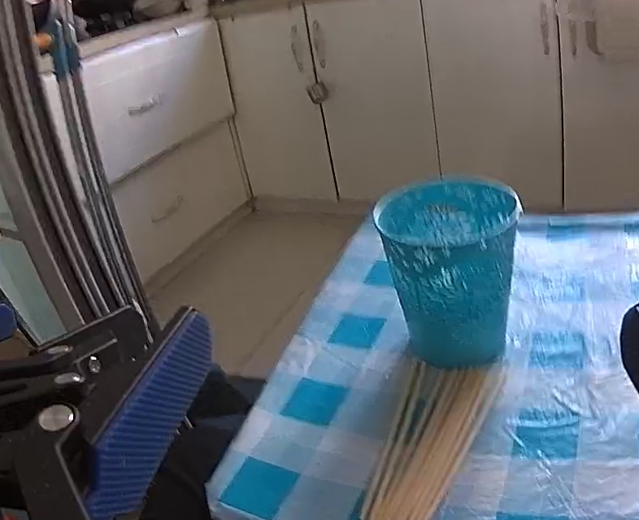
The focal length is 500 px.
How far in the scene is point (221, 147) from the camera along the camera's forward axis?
5.613ft

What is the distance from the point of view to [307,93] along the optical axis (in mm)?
1545

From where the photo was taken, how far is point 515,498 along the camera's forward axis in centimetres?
34.4

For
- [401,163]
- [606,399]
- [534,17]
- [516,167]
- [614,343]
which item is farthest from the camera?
[401,163]

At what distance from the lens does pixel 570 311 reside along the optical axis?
0.50 meters

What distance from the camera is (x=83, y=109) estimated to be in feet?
2.12

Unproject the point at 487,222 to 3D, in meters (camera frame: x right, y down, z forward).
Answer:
(0.175, -0.037, 0.500)

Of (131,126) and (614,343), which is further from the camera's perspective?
(131,126)

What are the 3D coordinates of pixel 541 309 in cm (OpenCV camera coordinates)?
(24.3, 6.2, 51.7)

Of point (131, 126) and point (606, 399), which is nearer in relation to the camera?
point (606, 399)

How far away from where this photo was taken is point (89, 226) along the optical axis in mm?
560

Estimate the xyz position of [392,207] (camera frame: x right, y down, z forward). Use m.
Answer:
(0.071, -0.052, 0.484)

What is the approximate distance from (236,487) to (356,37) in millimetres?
1290

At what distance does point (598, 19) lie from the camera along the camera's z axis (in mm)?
911

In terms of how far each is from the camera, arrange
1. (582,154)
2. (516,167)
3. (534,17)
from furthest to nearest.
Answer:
(516,167) → (582,154) → (534,17)

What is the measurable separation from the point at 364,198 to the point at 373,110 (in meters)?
0.33

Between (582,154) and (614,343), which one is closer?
(614,343)

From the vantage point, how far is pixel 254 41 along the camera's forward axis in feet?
5.00

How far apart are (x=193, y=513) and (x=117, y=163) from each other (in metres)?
1.10

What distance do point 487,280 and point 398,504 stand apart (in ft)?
0.71

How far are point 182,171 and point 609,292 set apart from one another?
135.1 centimetres

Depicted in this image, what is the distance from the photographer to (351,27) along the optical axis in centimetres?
134.8

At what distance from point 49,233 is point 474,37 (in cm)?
114.8
